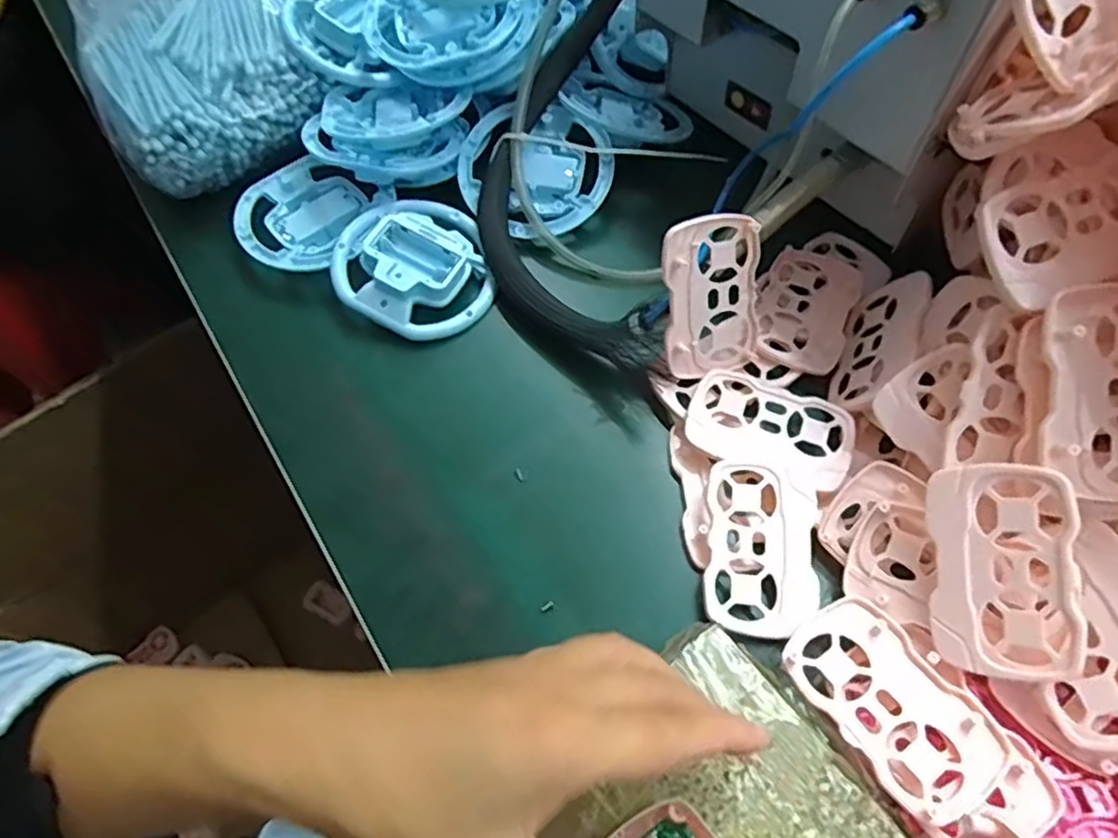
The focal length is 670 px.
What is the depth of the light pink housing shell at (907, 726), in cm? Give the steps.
Edge pixels: (810, 618), (981, 802)
True size ≈ 10.9 cm
Apparent size = sqrt((981 - 810)^2 + (802 - 618)^2) = 251 px
Depth = focal length * true size / apparent size = 670 * 10.9 / 251 = 29.1 cm
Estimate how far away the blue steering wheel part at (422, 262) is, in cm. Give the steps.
Edge pixels: (330, 275), (492, 275)
True size ≈ 10.4 cm
Apparent size = 492 - 330 = 162 px
Depth = focal length * true size / apparent size = 670 * 10.4 / 162 = 43.0 cm
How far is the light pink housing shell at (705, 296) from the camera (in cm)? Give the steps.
Edge pixels: (700, 216), (700, 378)
True size ≈ 8.9 cm
Apparent size = 378 - 216 = 162 px
Depth = focal length * true size / apparent size = 670 * 8.9 / 162 = 36.8 cm
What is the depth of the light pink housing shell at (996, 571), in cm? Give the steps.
Edge pixels: (1009, 463), (1009, 680)
True size ≈ 9.1 cm
Apparent size = 680 - 463 = 217 px
Depth = focal length * true size / apparent size = 670 * 9.1 / 217 = 28.1 cm
